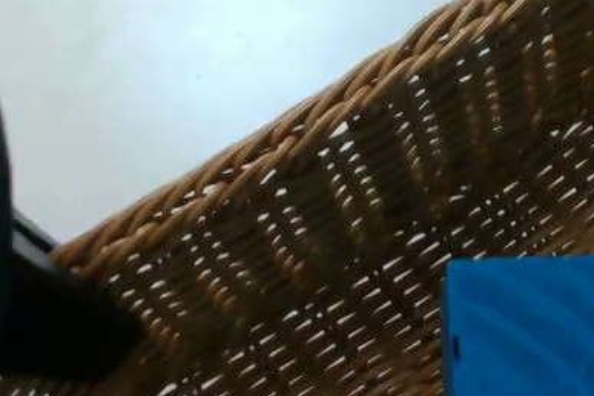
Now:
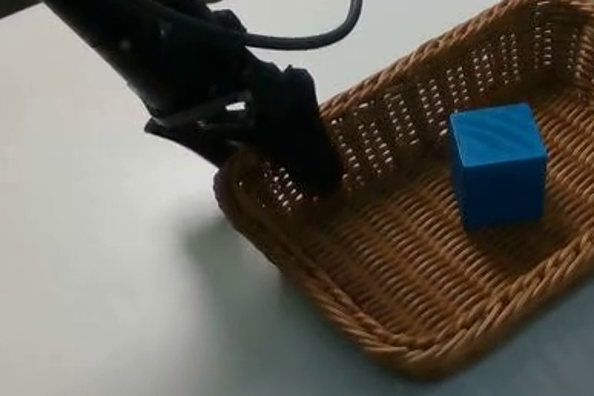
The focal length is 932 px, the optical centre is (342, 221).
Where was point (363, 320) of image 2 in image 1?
out of view
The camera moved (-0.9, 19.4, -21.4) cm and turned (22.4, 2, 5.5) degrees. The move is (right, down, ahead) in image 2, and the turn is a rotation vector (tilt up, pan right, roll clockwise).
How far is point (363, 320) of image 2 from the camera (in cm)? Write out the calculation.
In image 1: out of view, so can't triangulate
Depth by eye ≈ 46.1 cm
